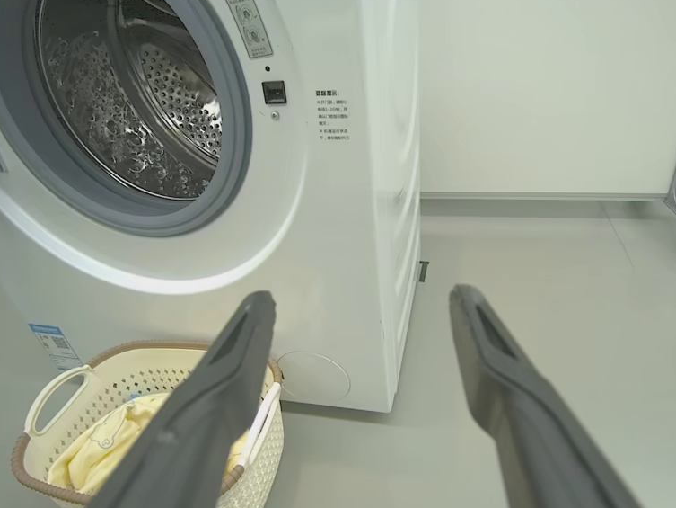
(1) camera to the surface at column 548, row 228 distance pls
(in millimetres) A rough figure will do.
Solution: 1025 mm
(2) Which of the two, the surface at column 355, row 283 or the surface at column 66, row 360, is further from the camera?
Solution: the surface at column 66, row 360
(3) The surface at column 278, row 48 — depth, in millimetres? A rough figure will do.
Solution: 396 mm
